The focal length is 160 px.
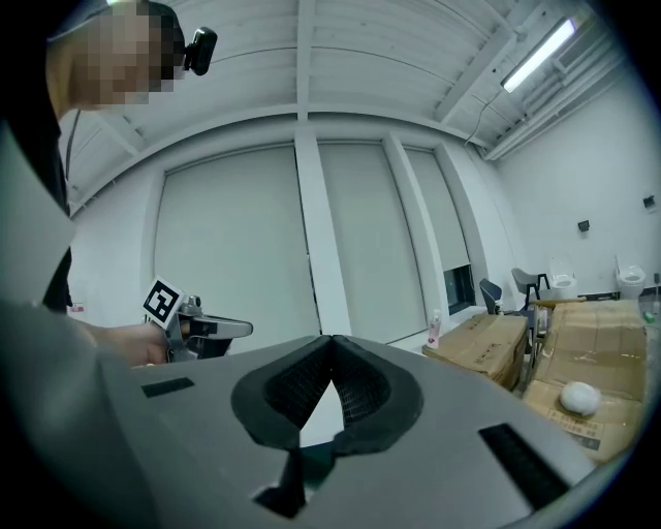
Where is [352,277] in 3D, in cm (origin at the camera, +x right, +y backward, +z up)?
(17.7, -131.2, -13.1)

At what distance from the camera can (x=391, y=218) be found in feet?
4.774

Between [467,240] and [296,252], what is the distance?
6.587ft

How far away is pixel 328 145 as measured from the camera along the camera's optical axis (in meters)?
1.488

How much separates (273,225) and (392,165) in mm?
1427

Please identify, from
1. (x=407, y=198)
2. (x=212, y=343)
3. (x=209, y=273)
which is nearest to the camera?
(x=212, y=343)

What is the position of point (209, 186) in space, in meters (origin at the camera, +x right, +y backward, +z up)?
(-1.254, -1.259, 0.773)

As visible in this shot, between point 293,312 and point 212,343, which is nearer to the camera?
point 212,343

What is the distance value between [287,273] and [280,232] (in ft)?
1.174

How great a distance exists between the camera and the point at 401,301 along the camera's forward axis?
1.348 meters

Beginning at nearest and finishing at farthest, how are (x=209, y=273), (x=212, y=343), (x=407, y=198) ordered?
(x=212, y=343), (x=209, y=273), (x=407, y=198)

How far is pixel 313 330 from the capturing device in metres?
1.234

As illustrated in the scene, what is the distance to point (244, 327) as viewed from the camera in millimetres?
274

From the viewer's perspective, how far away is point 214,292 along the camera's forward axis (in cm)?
114.5

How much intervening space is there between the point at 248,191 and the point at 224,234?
18.13 inches

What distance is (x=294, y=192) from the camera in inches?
54.32

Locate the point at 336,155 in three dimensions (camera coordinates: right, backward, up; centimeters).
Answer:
(4.6, -147.7, 113.9)

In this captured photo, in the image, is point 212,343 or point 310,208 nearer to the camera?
point 212,343

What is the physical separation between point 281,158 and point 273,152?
13.8 centimetres

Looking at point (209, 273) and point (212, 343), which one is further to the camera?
point (209, 273)

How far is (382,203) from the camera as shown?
146.6 centimetres

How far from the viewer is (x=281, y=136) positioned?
4.396ft

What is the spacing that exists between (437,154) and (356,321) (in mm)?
2418
